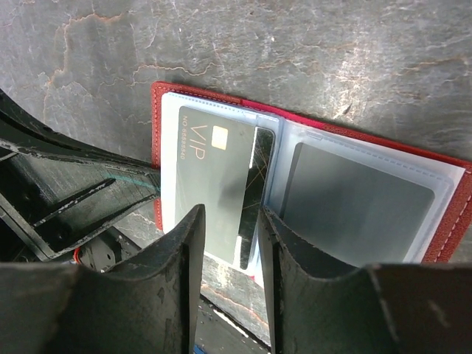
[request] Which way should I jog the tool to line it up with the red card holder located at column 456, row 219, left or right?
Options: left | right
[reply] right
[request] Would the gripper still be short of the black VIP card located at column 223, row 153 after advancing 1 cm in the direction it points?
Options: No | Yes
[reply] Yes
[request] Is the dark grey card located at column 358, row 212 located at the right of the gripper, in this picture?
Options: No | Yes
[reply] Yes
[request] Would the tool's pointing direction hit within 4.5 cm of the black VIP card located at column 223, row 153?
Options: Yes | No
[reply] Yes
